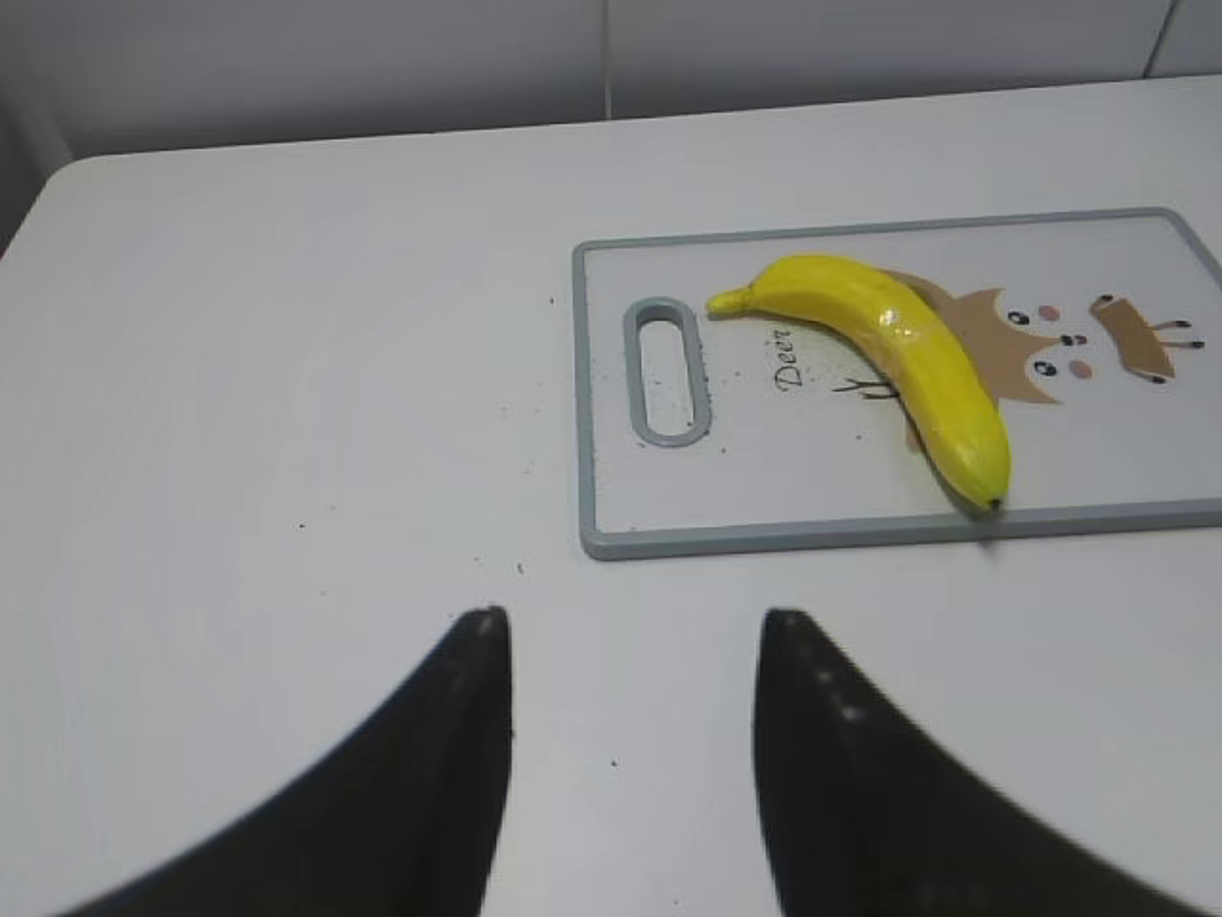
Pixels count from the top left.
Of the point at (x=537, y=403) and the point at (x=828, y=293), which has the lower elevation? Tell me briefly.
The one that's lower is the point at (x=537, y=403).

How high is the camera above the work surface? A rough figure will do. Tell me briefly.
The camera is 13 inches above the work surface.

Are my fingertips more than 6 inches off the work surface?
yes

